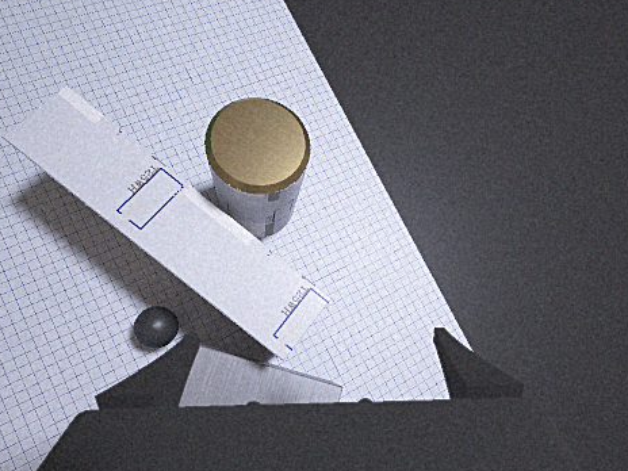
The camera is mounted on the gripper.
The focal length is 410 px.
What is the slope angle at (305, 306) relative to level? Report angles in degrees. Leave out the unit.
0

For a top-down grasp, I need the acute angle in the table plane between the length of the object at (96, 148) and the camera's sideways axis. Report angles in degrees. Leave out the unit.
38

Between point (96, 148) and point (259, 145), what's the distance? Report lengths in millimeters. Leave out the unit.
110

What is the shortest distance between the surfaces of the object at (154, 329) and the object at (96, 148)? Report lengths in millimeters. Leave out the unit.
23

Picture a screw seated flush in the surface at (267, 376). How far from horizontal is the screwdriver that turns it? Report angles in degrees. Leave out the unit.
90

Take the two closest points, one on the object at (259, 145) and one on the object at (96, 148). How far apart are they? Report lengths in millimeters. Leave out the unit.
9

